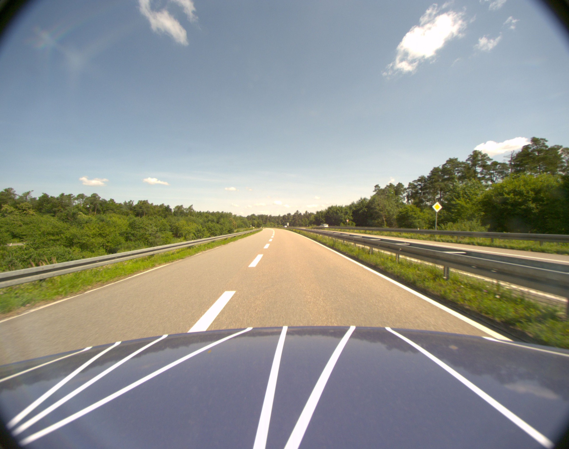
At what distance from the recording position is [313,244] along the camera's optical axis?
53.6 feet

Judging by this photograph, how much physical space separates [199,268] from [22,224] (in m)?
119

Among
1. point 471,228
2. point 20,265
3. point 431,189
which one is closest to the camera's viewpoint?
point 471,228

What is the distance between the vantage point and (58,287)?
5.10 meters

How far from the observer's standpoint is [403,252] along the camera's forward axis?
18.2ft

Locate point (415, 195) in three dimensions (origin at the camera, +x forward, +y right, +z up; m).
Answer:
(67.63, 43.97, 10.55)

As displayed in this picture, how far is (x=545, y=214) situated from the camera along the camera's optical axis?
832 inches

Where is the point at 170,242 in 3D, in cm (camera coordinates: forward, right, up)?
(4479, -2576, -352)

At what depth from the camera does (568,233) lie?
19.6m

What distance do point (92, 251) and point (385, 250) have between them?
162ft

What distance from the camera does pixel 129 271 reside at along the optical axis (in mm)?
7061

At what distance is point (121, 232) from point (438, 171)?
92956 millimetres

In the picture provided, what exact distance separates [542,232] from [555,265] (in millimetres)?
24731

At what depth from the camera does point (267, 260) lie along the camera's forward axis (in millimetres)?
9448

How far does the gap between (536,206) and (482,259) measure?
82.0 ft

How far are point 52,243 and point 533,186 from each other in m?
66.8

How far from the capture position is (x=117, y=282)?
250 inches

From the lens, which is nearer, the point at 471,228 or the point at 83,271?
the point at 83,271

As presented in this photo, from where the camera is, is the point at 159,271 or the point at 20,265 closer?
the point at 159,271

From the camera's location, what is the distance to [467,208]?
97.1 ft

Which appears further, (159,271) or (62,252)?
(62,252)

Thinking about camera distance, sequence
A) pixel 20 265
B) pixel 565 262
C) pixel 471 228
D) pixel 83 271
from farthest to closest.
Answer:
1. pixel 20 265
2. pixel 471 228
3. pixel 565 262
4. pixel 83 271

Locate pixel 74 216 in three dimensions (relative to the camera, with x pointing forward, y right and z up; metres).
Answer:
(41.04, -43.25, 2.09)
